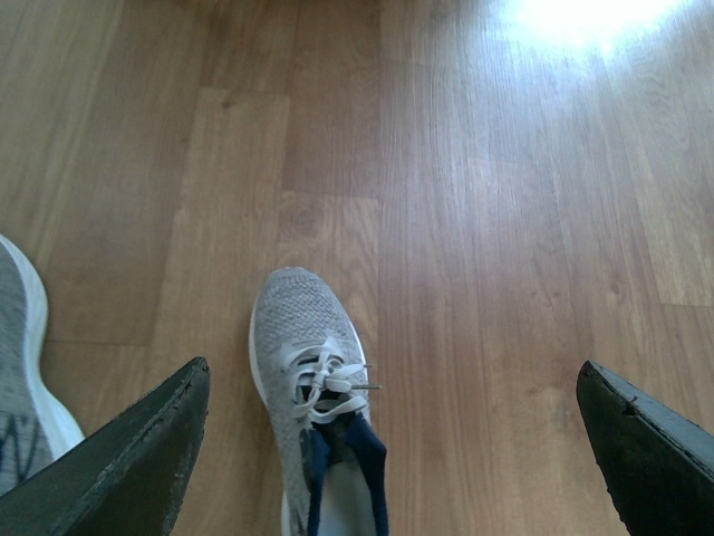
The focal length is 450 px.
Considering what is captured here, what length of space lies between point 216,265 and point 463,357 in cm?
26.0

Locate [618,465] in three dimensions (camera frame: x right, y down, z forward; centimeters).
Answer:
(5.1, 3.8, 8.6)

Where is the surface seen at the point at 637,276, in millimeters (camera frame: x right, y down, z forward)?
(319, 3, 502)

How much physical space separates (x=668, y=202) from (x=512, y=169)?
8.18 inches

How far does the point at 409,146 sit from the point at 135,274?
12.81 inches

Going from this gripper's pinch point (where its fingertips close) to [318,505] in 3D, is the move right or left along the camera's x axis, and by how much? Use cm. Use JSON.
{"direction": "left", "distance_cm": 3.3}

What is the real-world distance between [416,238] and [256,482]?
0.926 ft

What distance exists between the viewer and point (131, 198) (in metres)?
0.44

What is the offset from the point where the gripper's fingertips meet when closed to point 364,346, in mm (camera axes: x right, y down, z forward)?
(-1, 49, 331)

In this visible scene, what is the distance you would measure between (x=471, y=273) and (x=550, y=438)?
178mm

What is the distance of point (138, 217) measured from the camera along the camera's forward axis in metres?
0.44

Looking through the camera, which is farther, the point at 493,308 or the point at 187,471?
the point at 493,308

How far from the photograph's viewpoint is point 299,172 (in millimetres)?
485

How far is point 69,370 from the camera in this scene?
0.38m

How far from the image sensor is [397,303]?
0.45 metres

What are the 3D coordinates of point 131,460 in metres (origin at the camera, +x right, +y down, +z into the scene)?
(-0.035, 0.029, 0.069)

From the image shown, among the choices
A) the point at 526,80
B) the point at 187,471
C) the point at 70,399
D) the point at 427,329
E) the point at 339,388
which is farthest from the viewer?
the point at 526,80

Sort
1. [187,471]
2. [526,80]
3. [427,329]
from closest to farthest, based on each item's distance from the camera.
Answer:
[187,471], [427,329], [526,80]

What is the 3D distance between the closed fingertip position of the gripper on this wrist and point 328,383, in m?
0.21

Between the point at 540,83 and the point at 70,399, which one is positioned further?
the point at 540,83

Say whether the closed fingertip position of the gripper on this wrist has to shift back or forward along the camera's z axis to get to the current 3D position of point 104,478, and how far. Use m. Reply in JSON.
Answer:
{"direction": "back", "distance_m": 0.037}

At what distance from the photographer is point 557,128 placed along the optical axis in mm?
564

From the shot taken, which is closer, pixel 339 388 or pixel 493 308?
pixel 339 388

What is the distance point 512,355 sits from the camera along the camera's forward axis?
1.471ft

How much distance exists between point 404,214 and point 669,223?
0.33 m

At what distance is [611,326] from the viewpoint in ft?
1.55

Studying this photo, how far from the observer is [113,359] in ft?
1.27
